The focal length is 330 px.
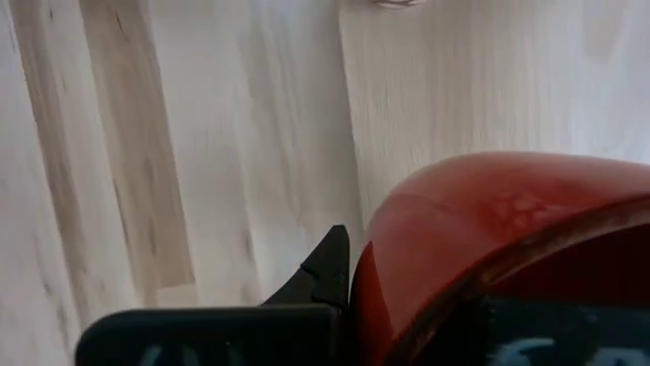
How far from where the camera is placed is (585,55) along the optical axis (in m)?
0.17

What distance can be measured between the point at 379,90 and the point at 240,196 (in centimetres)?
11.5

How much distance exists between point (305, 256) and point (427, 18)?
0.16 m

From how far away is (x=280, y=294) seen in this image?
6.6 centimetres

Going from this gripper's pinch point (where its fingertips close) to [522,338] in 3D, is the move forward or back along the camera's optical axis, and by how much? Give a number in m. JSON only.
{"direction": "back", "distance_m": 0.071}

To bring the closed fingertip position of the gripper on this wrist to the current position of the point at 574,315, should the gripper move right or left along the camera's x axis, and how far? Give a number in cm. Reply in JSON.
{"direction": "right", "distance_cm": 1.7}

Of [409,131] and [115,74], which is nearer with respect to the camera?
[409,131]

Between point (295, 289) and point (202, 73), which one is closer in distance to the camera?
point (295, 289)

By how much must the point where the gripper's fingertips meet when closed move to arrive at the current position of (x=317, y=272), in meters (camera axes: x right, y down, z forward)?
(-0.014, 0.001, -0.037)

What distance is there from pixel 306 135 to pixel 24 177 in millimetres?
192

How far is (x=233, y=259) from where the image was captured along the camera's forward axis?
22.8cm

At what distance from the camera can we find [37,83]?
0.702ft

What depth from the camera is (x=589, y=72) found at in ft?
0.57

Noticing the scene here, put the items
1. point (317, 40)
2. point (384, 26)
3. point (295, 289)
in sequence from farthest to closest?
point (317, 40) → point (384, 26) → point (295, 289)

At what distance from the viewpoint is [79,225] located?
0.22 metres

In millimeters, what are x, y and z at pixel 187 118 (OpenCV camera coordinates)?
(-95, -44, 217)

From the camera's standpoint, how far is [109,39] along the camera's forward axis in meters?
0.21

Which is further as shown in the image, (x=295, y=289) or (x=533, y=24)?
(x=533, y=24)

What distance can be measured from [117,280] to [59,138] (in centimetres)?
10.3

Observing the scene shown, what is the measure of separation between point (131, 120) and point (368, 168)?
161 mm

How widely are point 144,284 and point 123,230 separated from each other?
40mm

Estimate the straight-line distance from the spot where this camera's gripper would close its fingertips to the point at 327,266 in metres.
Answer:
0.04

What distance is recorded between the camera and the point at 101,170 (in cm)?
22.0

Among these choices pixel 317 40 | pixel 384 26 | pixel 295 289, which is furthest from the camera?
pixel 317 40

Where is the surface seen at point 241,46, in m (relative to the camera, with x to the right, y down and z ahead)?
(-0.058, -0.089, 0.213)

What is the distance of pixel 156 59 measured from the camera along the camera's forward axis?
0.699 feet

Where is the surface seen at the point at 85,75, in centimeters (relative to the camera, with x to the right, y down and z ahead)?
(-16.1, -7.1, 21.4)
